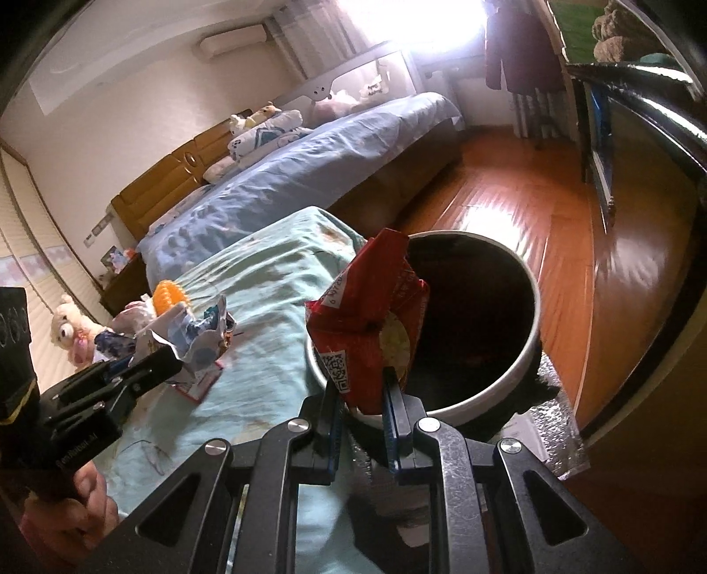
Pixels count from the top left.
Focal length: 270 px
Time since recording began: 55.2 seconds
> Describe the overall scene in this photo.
A gripper is holding a packet at the rim of a round bin in a bedroom. Behind it are a bed with a blue cover and a shiny reddish-brown floor, with bright light coming from the window area. On the left, a hand holds part of a black device, near some crumpled items and a stuffed toy.
> How far away does the spot at 361,183 sit from the point where this was shot? Measure in centimeters. Return JSON.
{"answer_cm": 95.2}
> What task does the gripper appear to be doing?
Putting trash in a bin
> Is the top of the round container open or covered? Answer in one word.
Open
> quick check: the spot at 386,259 or the white bin located at 526,353 closer to cam? Return JSON.
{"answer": "spot at 386,259"}
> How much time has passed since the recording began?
55.2 seconds have passed since the recording began.
